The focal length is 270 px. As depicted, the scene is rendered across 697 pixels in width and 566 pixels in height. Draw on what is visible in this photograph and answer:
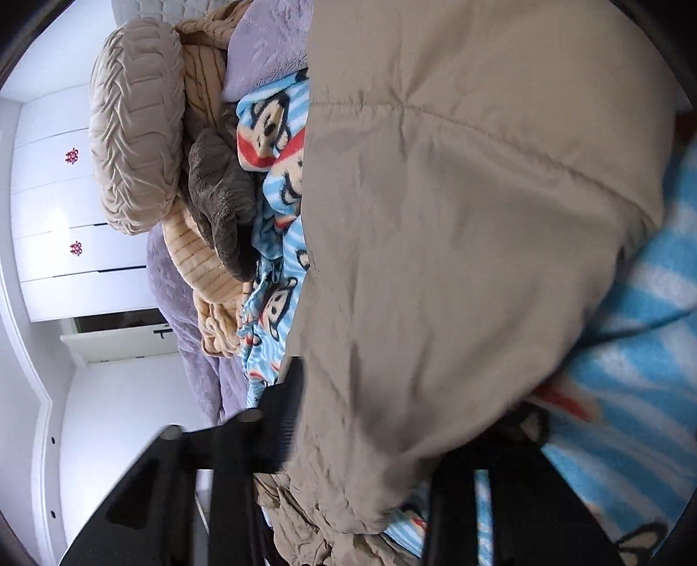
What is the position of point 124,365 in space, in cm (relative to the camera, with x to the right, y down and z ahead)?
(-231.9, 72.8, 212.9)

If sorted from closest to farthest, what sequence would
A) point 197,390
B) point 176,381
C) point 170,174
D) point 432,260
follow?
point 432,260, point 170,174, point 197,390, point 176,381

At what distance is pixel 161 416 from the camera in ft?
6.145

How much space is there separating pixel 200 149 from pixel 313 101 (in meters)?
0.161

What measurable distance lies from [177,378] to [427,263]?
2.918 m

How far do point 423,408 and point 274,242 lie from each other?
233mm

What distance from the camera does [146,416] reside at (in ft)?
5.904

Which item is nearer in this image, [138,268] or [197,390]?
[197,390]

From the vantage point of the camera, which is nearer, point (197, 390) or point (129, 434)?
point (197, 390)

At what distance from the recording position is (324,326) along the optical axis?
0.146m

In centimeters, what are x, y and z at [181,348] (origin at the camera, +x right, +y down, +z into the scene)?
(-63.5, 20.4, 92.2)

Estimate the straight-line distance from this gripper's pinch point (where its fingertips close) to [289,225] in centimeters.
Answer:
14.7

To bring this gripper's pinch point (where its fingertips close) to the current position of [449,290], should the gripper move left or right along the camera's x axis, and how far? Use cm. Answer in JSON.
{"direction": "right", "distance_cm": 3.0}

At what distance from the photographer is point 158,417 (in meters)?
1.852

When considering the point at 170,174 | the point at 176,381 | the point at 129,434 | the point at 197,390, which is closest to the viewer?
the point at 170,174

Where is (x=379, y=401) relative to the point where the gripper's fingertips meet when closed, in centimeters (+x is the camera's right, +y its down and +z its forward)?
(1.4, 0.4, -2.9)

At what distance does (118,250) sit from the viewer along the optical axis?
1.498 metres

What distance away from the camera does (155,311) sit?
196.9cm

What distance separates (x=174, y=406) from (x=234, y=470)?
2684 mm

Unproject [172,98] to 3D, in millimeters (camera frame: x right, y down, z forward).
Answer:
(-181, -214, 185)

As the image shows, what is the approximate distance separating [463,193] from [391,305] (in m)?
0.045

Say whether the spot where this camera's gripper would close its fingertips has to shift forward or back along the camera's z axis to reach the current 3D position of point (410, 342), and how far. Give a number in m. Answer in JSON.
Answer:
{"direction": "back", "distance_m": 0.043}

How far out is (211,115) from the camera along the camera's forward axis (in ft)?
0.719

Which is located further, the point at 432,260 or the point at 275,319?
the point at 275,319

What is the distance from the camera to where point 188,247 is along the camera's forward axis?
362 millimetres

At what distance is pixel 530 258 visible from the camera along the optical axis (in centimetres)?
5.1

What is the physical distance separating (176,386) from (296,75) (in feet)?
9.306
